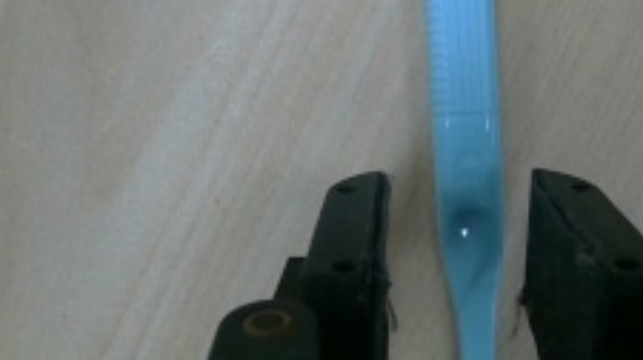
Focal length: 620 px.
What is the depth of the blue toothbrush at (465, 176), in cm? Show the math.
Actual span ≈ 1.1 cm
Edge pixels: (435, 178), (501, 175)
Span in pixels = sqrt((501 - 435)^2 + (178 - 175)^2) = 66 px
Depth = focal length * actual span / span in pixels = 620 * 1.1 / 66 = 10.3 cm
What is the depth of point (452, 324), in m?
0.128
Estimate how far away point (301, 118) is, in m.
0.122
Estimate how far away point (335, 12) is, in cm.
11.9
